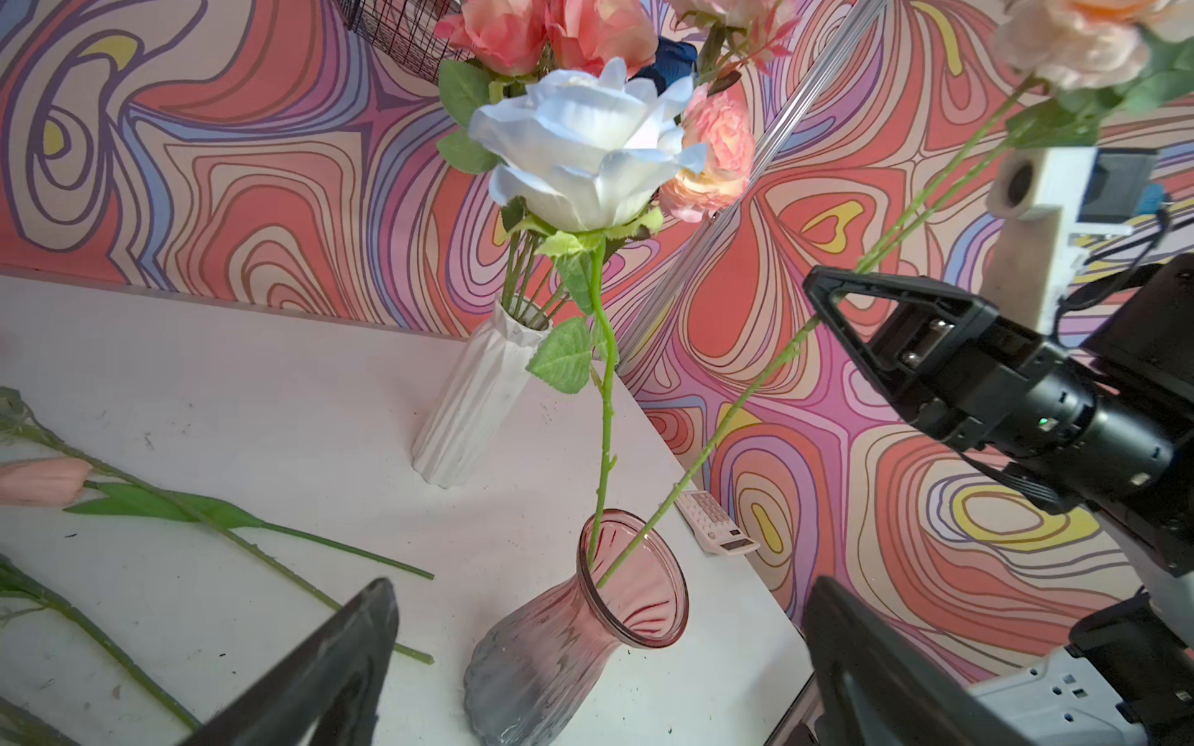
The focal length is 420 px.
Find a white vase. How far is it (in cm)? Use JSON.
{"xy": [487, 379], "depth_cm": 45.2}
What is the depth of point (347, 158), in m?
0.547
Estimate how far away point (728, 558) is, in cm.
75.8
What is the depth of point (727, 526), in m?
0.793
